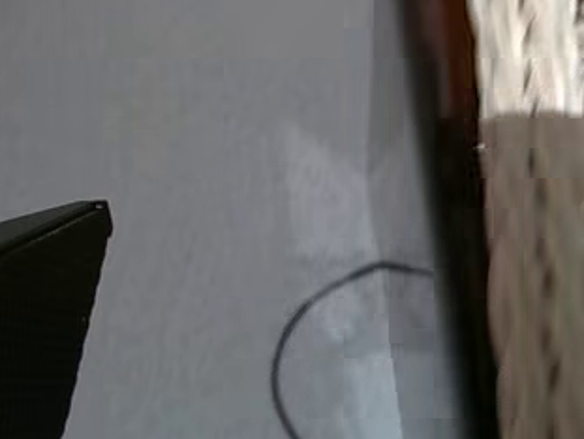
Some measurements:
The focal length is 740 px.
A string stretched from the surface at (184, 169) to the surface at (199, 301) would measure 10.1 centimetres.
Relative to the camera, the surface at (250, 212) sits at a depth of 55.5 centimetres.
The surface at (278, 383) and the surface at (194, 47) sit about 26.7 centimetres from each other.
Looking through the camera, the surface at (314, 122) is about 55.0 centimetres away.
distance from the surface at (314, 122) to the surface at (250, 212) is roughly 8.3 centimetres
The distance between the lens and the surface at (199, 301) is 55.6 centimetres.
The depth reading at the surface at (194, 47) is 58.5 centimetres.
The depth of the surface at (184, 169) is 57.2 centimetres.
